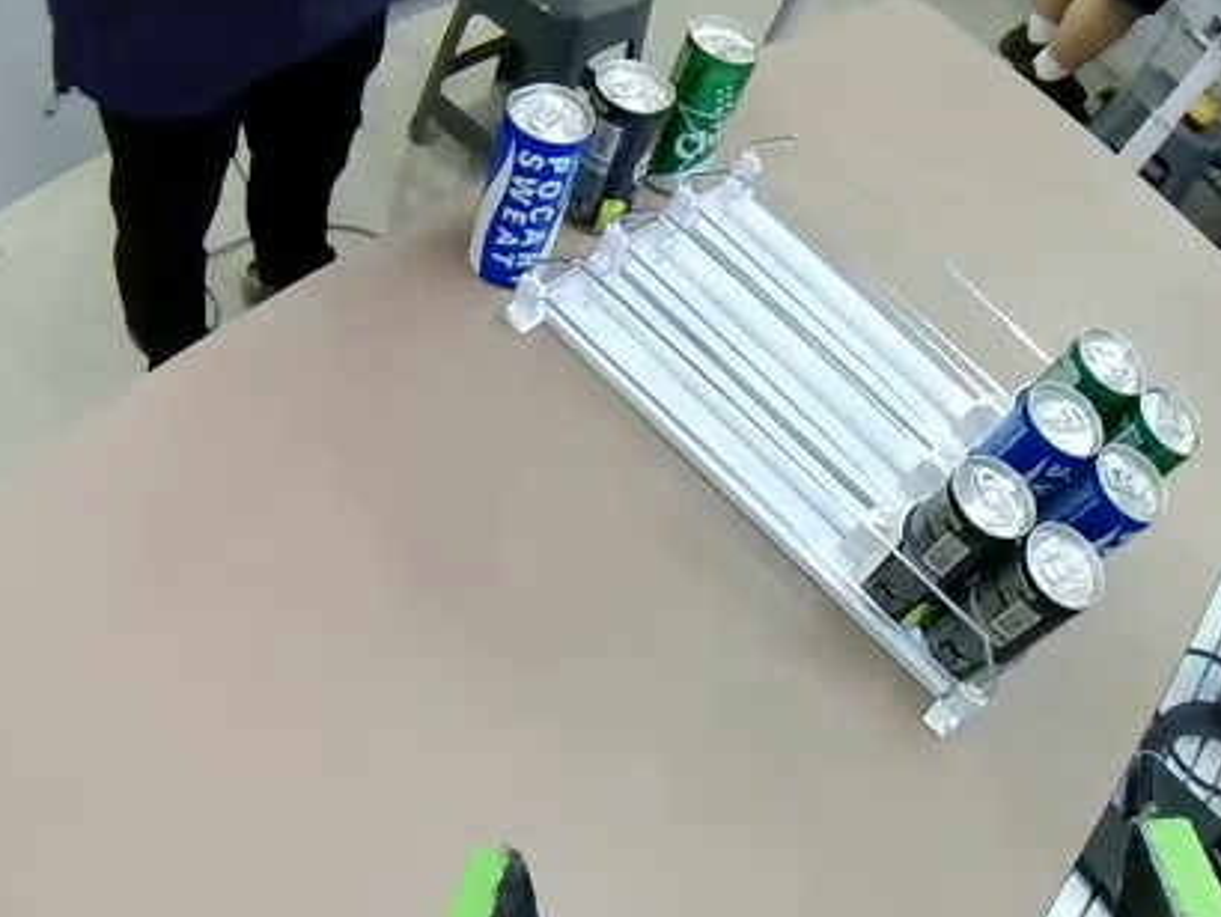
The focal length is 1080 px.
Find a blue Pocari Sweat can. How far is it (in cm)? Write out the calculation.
Pixel: (1052, 436)
Endpoints: (1010, 409), (1086, 472)
Size in pixels = sqrt((1086 - 1010)^2 + (472 - 409)^2) = 99 px
Actual size: about 5.7 cm
Depth = focal length * actual size / size in pixels = 1080 * 5.7 / 99 = 62.2 cm
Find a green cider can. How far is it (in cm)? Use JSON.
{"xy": [722, 55], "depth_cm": 65.9}
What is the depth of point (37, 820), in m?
0.428
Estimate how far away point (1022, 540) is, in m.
0.571
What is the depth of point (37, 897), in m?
0.413
